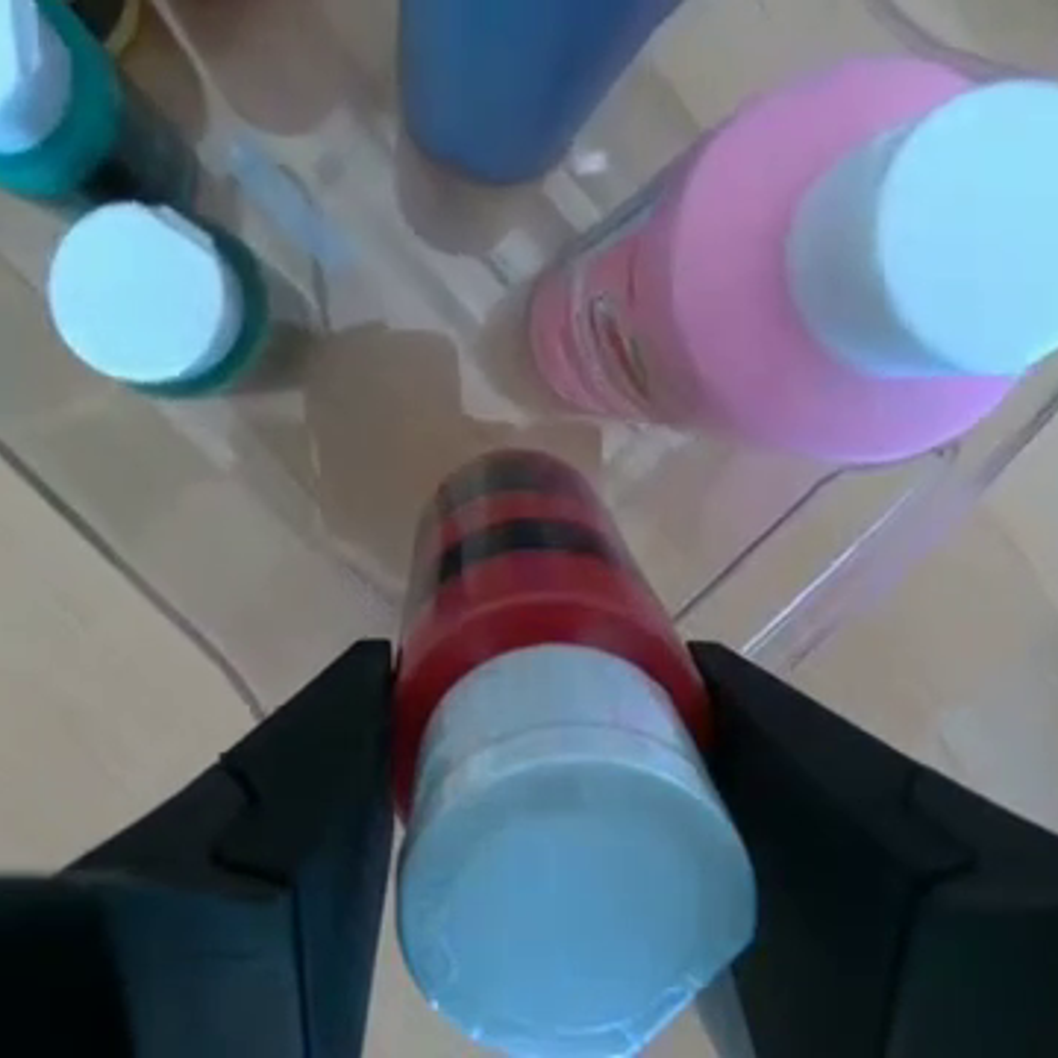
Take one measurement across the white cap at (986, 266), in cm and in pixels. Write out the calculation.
Physical size ≈ 2.6 cm
Edges: (912, 124), (1036, 361)
Size in pixels = sqrt((1036 - 912)^2 + (361 - 124)^2) = 267 px
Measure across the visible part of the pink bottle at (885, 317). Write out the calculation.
Physical size ≈ 4.8 cm
Edges: (727, 124), (973, 424)
Size in pixels = sqrt((973 - 727)^2 + (424 - 124)^2) = 388 px
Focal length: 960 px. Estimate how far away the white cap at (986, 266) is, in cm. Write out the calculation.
Depth = focal length * physical size / size in pixels = 960 * 2.6 / 267 = 9.3 cm
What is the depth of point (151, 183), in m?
0.21
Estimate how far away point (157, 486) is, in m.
0.25
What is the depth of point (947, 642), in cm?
27.3
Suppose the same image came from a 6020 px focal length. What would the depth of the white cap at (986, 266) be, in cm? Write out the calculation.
Depth = focal length * physical size / size in pixels = 6020 * 2.6 / 267 = 58.6 cm
